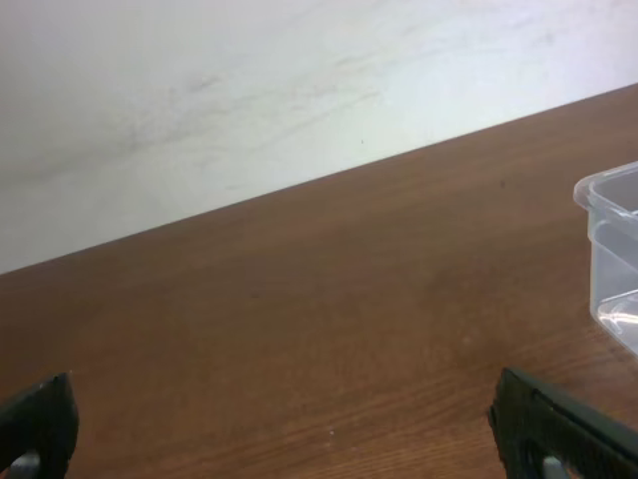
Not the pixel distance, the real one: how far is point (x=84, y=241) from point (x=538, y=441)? About 66.3cm, straight-line.
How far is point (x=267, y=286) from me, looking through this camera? That's 42.9cm.
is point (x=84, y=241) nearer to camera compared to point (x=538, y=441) nope
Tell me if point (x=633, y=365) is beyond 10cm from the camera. yep
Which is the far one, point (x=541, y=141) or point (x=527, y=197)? Point (x=541, y=141), I'd say.
